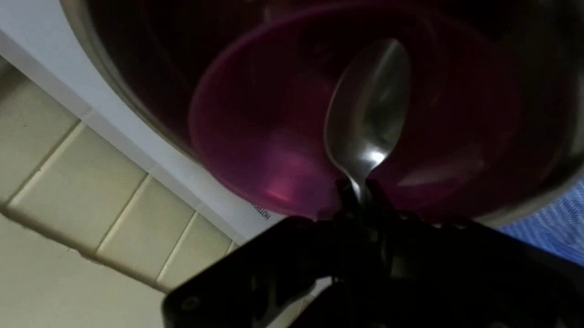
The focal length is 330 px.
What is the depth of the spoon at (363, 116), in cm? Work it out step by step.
True size ≈ 3.5 cm
Edges: (329, 105), (402, 130)
Size in pixels = √((402 - 329)² + (130 - 105)²) = 77 px
Depth = focal length · true size / size in pixels = 330 · 3.5 / 77 = 15.0 cm
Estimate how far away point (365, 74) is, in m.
0.143
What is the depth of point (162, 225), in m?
0.361
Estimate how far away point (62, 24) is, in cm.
20.8
